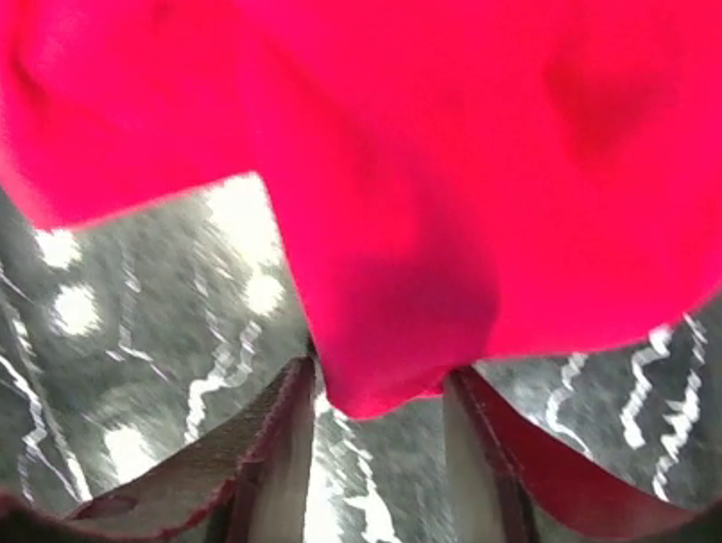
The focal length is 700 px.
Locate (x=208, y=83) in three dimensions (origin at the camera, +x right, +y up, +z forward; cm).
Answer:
(-2.6, 3.2, 12.2)

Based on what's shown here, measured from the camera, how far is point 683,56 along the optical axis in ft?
0.362

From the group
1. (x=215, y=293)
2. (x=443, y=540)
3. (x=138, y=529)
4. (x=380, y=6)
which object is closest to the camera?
(x=138, y=529)

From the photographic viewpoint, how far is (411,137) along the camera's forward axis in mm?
120

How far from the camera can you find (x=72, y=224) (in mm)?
136

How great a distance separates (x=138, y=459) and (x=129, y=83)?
0.322ft

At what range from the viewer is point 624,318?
12.9cm

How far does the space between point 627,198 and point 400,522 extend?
10.0cm

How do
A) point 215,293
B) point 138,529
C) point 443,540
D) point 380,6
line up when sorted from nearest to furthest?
1. point 138,529
2. point 380,6
3. point 215,293
4. point 443,540

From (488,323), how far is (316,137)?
4.7 centimetres

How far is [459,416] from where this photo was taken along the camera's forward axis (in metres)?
0.118

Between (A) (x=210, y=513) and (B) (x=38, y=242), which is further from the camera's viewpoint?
(B) (x=38, y=242)

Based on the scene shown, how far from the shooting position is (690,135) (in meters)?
0.114

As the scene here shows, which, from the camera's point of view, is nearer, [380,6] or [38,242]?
[380,6]

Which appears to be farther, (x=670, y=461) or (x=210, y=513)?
(x=670, y=461)

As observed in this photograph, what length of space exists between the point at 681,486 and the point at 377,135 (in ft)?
0.352

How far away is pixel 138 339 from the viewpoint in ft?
0.522

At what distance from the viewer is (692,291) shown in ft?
0.411

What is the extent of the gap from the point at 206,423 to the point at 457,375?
67 mm

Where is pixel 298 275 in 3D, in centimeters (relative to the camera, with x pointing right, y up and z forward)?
(-1.2, -0.1, 13.4)

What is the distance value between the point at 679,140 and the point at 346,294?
0.064 metres

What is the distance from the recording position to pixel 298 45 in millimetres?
115

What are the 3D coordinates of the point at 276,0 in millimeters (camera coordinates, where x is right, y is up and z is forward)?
(-13, 43, 112)
